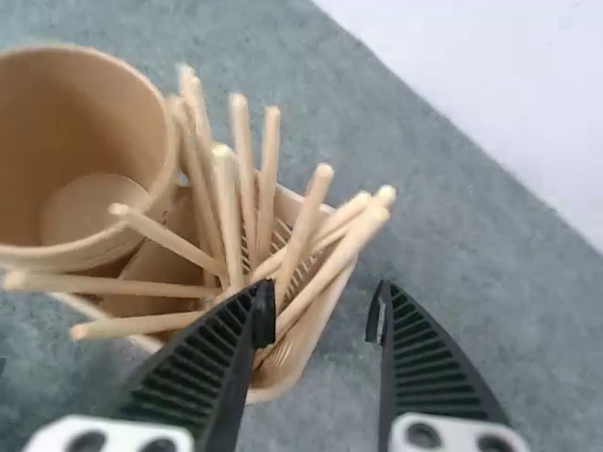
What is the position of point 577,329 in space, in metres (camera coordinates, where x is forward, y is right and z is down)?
(0.328, 0.205, 0.079)

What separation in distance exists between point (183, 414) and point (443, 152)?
0.343 meters

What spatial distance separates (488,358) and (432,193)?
135mm

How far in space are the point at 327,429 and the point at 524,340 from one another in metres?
0.161

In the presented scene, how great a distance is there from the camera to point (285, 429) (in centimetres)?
27.2

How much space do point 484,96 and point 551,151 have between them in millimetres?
68

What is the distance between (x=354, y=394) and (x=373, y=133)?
215mm

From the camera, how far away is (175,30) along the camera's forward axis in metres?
0.383

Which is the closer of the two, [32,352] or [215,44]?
[32,352]

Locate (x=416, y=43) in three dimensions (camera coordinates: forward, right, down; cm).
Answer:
(36.5, 9.1, -15.7)

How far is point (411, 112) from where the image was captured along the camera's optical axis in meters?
0.387

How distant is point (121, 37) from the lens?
37.1 cm

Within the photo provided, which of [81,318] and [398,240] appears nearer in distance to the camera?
[81,318]

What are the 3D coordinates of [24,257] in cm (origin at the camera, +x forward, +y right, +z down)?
(14.8, -9.9, 1.1)

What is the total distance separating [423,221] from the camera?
0.346 metres

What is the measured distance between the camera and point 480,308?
0.324 meters

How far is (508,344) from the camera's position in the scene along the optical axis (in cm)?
31.5

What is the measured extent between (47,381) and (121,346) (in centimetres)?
4.6

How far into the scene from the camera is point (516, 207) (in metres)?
0.365

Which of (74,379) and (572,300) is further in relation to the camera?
(572,300)

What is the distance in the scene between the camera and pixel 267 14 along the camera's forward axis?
408 millimetres
